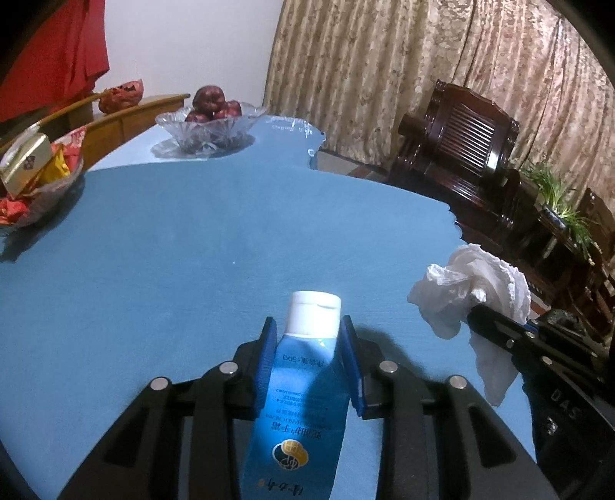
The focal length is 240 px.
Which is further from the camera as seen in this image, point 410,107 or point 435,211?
point 410,107

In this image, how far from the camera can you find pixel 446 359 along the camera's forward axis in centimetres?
19.5

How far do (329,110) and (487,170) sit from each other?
1418 millimetres

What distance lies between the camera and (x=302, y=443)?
7.4 centimetres

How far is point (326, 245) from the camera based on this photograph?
0.926 feet

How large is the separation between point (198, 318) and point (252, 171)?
0.275 m

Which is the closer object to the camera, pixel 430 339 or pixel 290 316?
pixel 290 316

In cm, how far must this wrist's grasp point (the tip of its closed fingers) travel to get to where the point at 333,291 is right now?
10.9

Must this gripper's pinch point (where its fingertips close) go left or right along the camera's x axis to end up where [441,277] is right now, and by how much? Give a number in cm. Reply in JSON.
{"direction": "right", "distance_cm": 8.3}

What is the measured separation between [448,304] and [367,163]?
209.8cm

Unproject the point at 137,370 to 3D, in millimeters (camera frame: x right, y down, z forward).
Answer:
(-139, 89, 141)

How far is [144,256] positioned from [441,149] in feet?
5.793

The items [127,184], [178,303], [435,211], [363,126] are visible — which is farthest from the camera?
[363,126]

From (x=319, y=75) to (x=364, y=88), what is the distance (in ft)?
1.390

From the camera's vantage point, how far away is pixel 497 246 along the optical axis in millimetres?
971

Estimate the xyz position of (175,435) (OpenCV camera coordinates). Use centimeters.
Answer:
(-4.3, 5.7, 5.3)

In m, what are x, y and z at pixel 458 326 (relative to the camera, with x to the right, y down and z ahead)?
(0.105, 0.045, 0.135)

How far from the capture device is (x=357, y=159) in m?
1.975

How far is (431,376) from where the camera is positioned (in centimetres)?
18.1

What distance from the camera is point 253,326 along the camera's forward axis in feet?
0.639

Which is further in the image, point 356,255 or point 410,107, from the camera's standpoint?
point 410,107

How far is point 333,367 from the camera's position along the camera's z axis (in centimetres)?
9.8

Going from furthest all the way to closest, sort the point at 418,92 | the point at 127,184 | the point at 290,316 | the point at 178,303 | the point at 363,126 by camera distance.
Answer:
the point at 363,126 > the point at 418,92 > the point at 127,184 > the point at 178,303 > the point at 290,316

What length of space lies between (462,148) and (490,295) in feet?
5.621

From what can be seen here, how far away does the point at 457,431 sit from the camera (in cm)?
4.4

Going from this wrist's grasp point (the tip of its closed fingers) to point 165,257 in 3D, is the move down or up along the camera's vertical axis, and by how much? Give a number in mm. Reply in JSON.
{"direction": "up", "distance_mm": 39}

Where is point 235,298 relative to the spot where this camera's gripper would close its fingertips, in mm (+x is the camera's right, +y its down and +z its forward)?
(-67, 0, 81)
